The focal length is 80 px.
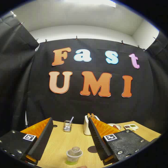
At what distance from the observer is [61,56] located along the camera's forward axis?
0.95 m

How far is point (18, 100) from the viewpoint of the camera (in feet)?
2.13

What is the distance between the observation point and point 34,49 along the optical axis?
89.8 centimetres

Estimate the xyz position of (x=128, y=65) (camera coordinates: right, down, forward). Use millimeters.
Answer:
(632, -293, 916)

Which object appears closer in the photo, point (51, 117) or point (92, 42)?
point (51, 117)

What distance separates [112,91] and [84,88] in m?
0.32

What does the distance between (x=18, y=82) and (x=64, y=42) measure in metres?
0.94

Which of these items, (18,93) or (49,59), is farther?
(49,59)

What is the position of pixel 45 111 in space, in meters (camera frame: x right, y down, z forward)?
(-0.471, 0.398, 0.808)

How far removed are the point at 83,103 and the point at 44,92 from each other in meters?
0.49

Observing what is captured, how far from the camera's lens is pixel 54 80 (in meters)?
0.86

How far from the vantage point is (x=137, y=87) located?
0.85 meters

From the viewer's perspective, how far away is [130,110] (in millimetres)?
789

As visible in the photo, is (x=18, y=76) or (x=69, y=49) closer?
(x=18, y=76)

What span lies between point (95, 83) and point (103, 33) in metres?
1.18

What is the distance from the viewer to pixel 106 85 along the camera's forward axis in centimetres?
83.2

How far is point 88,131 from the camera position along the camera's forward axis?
0.48 meters
